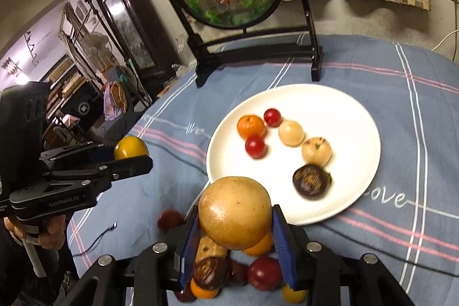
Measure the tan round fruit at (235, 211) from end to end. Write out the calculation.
Real size ≈ 4.3 cm
Endpoints: (235, 176), (235, 249)
Size in the image = 249 - 176 = 73 px
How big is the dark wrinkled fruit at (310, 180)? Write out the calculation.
Real size ≈ 4.1 cm
Endpoints: (300, 195), (320, 167)
Size in the image = √((320 - 300)² + (195 - 167)²) = 34 px
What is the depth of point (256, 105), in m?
0.350
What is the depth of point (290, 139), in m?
0.273
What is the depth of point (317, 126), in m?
0.290
